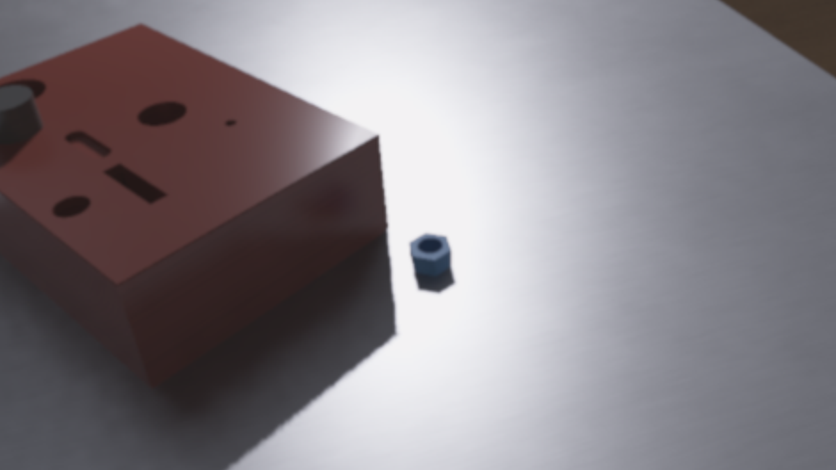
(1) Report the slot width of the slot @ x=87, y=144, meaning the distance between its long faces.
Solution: ~8 mm.
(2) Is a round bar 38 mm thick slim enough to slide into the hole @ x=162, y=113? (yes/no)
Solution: No.
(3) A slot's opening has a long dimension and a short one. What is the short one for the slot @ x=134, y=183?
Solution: ~8 mm.
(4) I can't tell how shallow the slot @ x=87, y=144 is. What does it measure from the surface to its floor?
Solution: ~3 mm.
